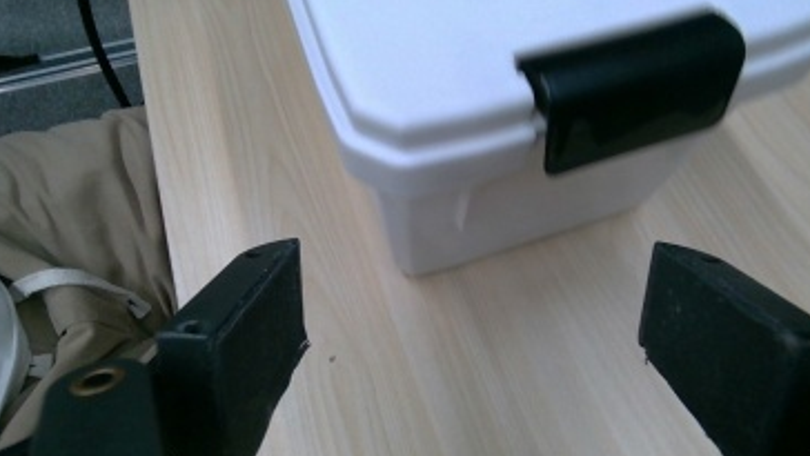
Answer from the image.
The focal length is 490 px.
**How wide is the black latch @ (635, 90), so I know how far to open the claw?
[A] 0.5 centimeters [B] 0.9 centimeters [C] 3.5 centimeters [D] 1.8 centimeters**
C

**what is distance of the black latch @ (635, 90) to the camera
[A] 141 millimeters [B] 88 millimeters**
A

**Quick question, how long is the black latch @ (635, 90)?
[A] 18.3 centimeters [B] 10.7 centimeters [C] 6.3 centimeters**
C

